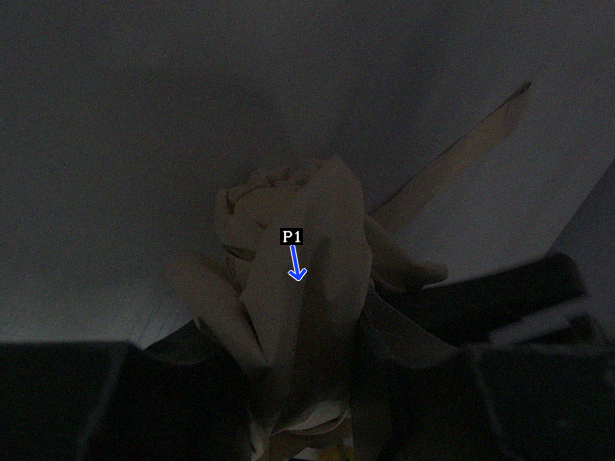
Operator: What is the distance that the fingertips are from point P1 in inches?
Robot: 2.5 inches, roughly.
